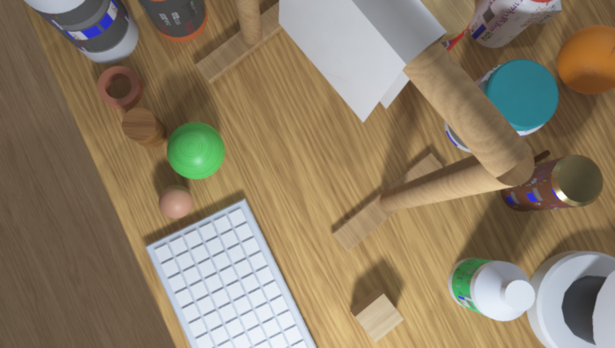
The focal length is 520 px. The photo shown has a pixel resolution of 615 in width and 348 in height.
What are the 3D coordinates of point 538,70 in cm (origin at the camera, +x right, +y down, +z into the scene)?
(23.2, -10.4, 52.2)

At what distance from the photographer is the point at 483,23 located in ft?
2.06

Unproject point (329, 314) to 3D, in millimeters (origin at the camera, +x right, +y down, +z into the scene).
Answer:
(27, 169, 626)

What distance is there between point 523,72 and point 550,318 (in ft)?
0.95

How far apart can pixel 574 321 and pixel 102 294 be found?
51.84 inches

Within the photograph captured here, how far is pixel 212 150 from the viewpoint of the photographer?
58.5 cm

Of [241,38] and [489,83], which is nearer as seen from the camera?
[489,83]

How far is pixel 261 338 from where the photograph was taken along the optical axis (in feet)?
1.98

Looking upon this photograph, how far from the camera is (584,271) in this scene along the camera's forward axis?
610 mm

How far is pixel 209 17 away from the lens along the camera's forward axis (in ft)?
2.17

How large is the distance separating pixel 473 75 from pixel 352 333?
1.177 feet

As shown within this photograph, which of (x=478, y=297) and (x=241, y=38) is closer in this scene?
(x=478, y=297)

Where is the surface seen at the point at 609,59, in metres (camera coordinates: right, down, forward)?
(0.348, -0.132, 0.599)

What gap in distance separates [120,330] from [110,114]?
1065 mm

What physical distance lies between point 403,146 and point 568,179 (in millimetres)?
198

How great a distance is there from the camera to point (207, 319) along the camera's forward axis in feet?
1.98

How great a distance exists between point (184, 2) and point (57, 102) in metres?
1.20

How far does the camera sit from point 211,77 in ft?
2.10

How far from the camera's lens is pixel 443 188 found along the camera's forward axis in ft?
1.25

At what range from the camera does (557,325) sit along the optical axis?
60.2cm

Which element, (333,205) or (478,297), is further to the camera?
(333,205)
